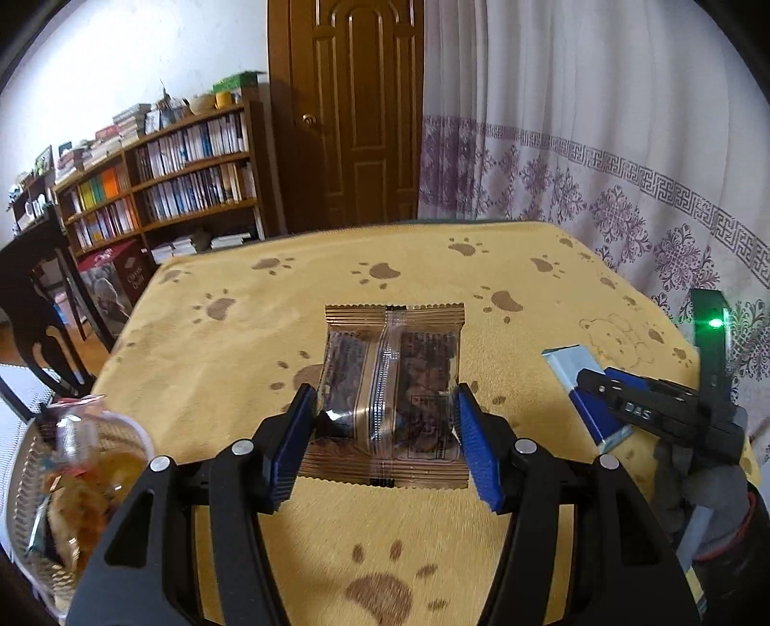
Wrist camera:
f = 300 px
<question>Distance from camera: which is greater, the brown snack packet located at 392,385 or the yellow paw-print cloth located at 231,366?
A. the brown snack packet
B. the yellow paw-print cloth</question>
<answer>B</answer>
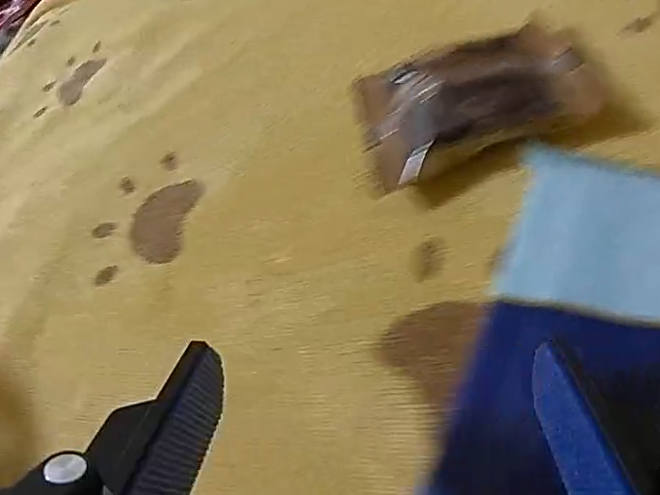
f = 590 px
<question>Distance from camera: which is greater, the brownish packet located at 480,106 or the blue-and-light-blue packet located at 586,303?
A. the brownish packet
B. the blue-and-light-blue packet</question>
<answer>A</answer>
